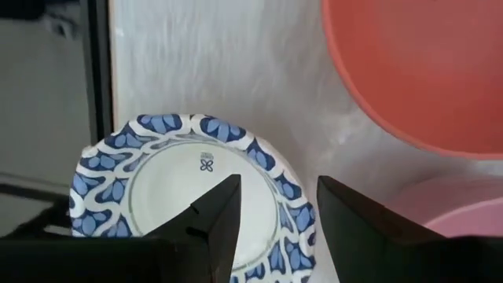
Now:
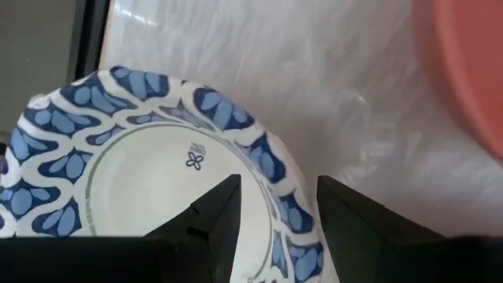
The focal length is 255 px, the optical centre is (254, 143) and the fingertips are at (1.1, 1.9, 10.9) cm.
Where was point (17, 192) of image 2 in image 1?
[84, 219]
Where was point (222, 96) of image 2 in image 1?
[220, 119]
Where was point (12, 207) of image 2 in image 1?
[84, 230]
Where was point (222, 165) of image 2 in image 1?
[229, 164]
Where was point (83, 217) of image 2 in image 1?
[132, 226]
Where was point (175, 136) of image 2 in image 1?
[188, 150]
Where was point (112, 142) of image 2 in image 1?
[141, 166]
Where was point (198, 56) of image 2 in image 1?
[190, 89]
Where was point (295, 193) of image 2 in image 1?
[284, 173]
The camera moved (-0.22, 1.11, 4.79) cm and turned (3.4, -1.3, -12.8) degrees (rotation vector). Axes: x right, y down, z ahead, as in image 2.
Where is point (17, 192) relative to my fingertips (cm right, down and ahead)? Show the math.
Same point in image 1: (84, 219)
Lens distortion: small
Corrected for the turn = (84, 219) rotated by (-3.4, 1.3, 12.8) degrees = (76, 195)
Shift in x = 76 − 17 = 59 px
Pixels from centre = 76 − 254 = -178 px
Depth = (focal length × move right − pixels from centre × move ahead) / shift = (255 × (-0.22) − (-178) × 4.79) / 59 = (-56.1 − (-852.62)) / 59 = 796.52 / 59 = 13.5 cm
Right of the camera ≈ -12.8 cm
Down from the camera ≈ 2.6 cm
From the fingertips = (right, down, depth) − fingertips = (-12.8, 2.6, 13.5) − (1.1, 1.9, 10.9) = (-13.9, 0.7, 2.6) cm
Would closing now pinch that exact spot? no
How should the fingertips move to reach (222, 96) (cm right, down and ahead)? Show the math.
Same point in image 1: (220, 119)
Lens distortion: small
Corrected for the turn = (220, 119) rotated by (-3.4, 1.3, 12.8) degrees = (230, 128)
Shift in y = 128 − 96 = 32 px
Pixels from centre = 128 − 143 = -15 px
Depth = (focal length × move down − pixels from centre × move ahead) / shift = (255 × 1.11 − (-15) × 4.79) / 32 = (283.05 − (-71.85)) / 32 = 354.9 / 32 = 11.1 cm
Right of the camera = (x − centre x) × depth / focal length = (222 − 254) × 11.1 / 255 = -1.4 cm
Down from the camera = (y − centre y) × depth / focal length = (96 − 143) × 11.1 / 255 = -2.0 cm
From the fingertips = (right, down, depth) − fingertips = (-1.4, -2.0, 11.1) − (1.1, 1.9, 10.9) = (-2.5, -3.9, 0.2) cm
Would closing now pinch that exact spot? no
